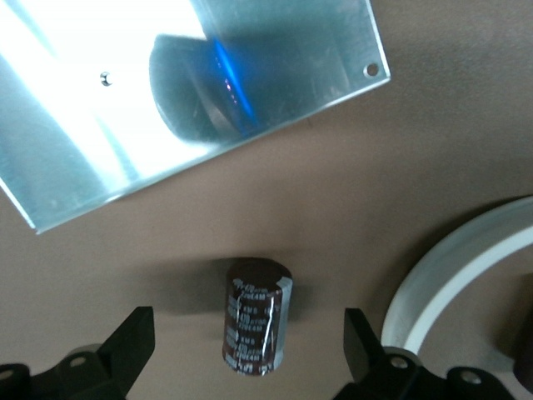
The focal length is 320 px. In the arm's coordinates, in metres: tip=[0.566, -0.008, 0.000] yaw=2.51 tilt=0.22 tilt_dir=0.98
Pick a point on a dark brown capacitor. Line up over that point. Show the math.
Dark brown capacitor: pixel (254, 316)
Going straight down, the gripper lands at: (248, 325)
Error right in the image ≈ 0.005 m
Error up in the image ≈ 0.021 m
Image right, in the arm's axes = (cos(yaw), sin(yaw)) = (cos(2.51), sin(2.51)) = (-0.807, 0.590)
Image up, in the arm's axes = (-sin(yaw), cos(yaw)) = (-0.590, -0.807)
Move = error right × image right + error up × image up = 0.005 × (-0.807, 0.590) + 0.021 × (-0.590, -0.807) = (-0.016, -0.014) m
New position = tip + move = (0.566, -0.008) + (-0.016, -0.014) = (0.550, -0.022) m
Length of the move = √((-0.016)² + (-0.014)²) = 0.021 m
Lined up to begin with (within 0.02 m)? 0.021 ≥ 0.02, so no
